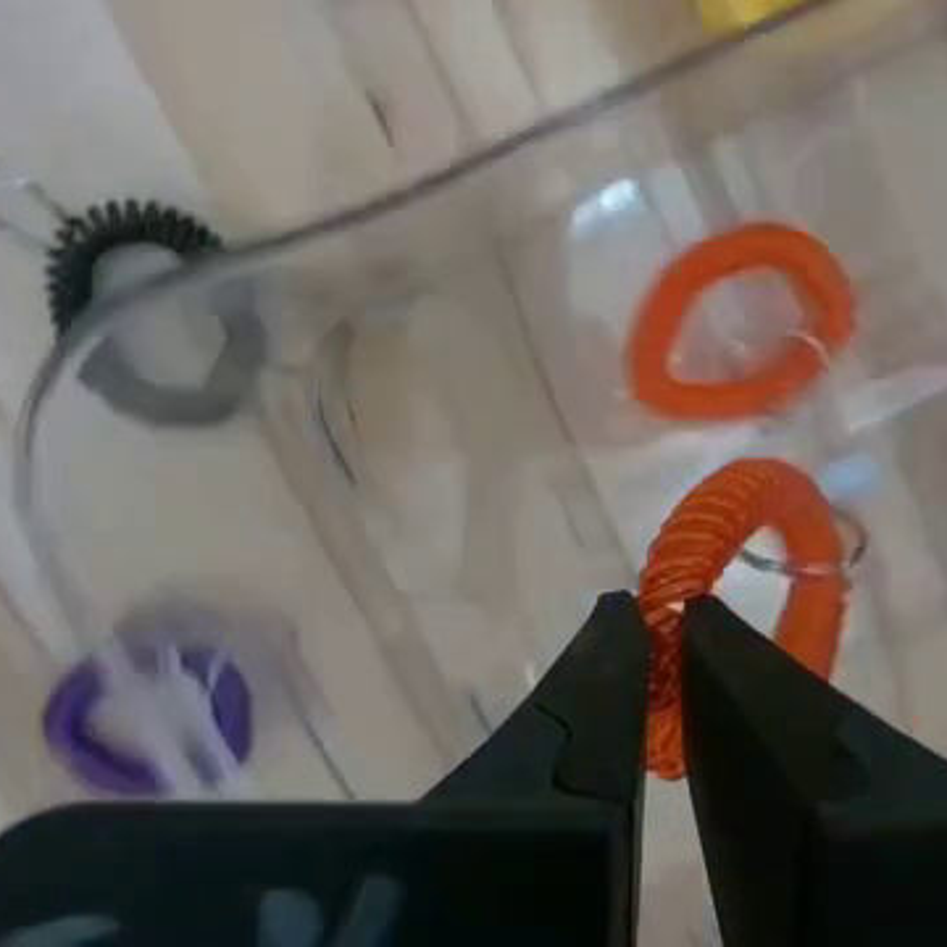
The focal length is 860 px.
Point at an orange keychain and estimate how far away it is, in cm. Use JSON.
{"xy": [777, 248], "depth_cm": 21.2}
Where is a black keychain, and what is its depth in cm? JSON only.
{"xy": [117, 224], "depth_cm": 19.7}
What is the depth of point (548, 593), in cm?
22.9
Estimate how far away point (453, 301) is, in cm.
20.9
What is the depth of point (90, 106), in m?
0.192
